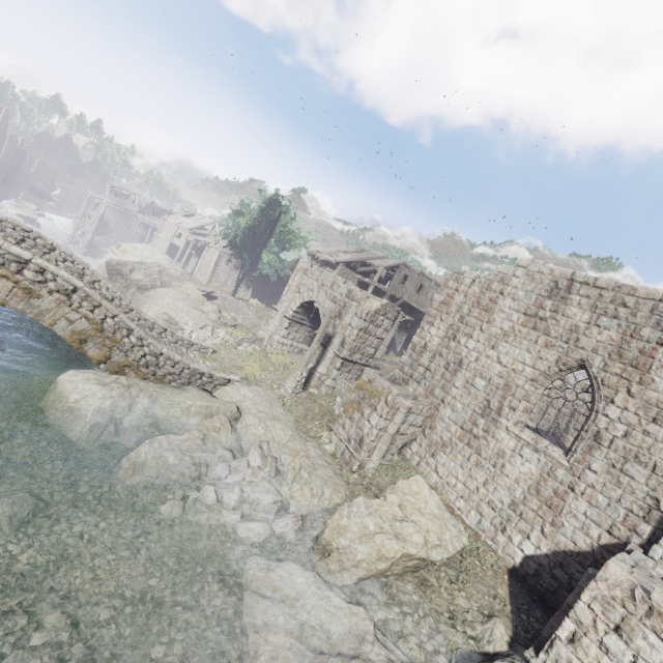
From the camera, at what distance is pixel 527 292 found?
12.7 metres

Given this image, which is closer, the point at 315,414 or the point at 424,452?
the point at 424,452

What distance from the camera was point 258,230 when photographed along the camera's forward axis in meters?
36.0

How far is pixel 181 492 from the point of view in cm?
987

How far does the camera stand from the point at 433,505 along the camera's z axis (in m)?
9.93

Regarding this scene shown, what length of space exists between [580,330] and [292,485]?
1101cm

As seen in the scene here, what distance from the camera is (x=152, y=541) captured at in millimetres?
8273

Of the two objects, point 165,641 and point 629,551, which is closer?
point 165,641

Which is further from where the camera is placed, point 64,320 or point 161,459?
point 64,320

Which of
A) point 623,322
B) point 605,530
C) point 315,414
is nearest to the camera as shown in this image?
point 605,530

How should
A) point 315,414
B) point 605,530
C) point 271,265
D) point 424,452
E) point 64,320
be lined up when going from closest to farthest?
point 605,530 < point 64,320 < point 424,452 < point 315,414 < point 271,265

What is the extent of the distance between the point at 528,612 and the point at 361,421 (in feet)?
24.2

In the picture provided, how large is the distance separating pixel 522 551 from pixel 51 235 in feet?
186

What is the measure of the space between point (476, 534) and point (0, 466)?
14.3 m

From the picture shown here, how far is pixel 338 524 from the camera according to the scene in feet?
29.2

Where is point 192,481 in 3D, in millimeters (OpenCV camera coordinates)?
(-4364, 4688, 10383)

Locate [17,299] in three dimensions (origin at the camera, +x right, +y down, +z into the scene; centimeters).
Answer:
(-968, -97, 1021)

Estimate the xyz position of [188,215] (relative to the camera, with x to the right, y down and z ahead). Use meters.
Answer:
(-24.33, -19.59, 56.22)

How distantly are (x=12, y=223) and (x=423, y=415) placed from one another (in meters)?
17.4

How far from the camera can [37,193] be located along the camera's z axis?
7206 cm

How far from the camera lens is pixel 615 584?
23.1ft

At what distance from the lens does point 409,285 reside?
30047mm

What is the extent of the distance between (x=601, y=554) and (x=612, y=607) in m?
3.01
